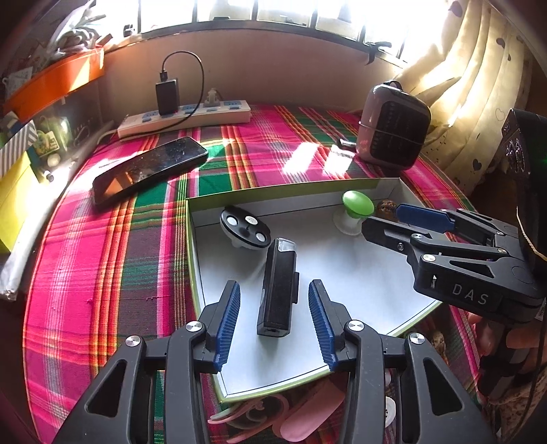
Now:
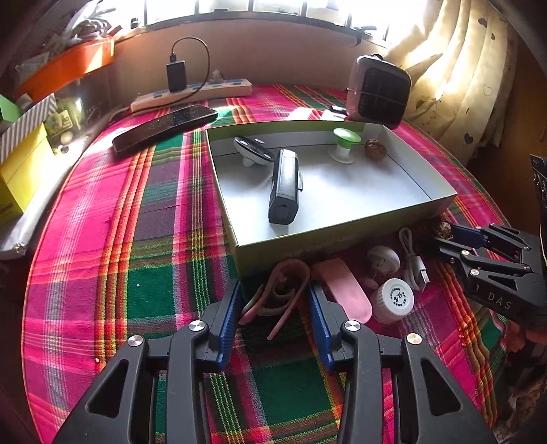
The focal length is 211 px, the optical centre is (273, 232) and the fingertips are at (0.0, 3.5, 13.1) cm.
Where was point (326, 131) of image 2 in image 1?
[333, 192]
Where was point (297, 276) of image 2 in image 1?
[276, 405]
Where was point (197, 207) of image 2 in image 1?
[180, 304]
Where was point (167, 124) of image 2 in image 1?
[149, 167]
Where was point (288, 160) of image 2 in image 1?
[284, 258]
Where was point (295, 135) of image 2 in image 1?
[296, 199]
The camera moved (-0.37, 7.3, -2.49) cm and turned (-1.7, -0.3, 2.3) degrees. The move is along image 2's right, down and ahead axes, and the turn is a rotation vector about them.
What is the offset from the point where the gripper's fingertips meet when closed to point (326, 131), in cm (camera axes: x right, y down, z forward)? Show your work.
Same point in image 1: (333, 192)
Lens distortion: too large to triangulate
Depth ≈ 22.9 cm
Right of the camera ≈ 6.4 cm
Down from the camera ≈ -12.2 cm
Offset = (right, down, depth) - fingertips = (6.4, -12.2, 22.9) - (0.0, 3.5, 13.1) = (6.4, -15.7, 9.8) cm
Would the fingertips close on that exact spot? no
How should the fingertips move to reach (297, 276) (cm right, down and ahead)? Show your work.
Same point in image 1: (276, 405)
Lens distortion: too large to triangulate
Depth ≈ 12.0 cm
Right of the camera = (x - centre x) × depth / focal length = (297 - 273) × 12.0 / 211 = 1.4 cm
Down from the camera = (y - centre y) × depth / focal length = (276 - 232) × 12.0 / 211 = 2.5 cm
Offset = (right, down, depth) - fingertips = (1.4, 2.5, 12.0) - (0.0, 3.5, 13.1) = (1.4, -1.0, -1.1) cm
Would the fingertips close on that exact spot? maybe
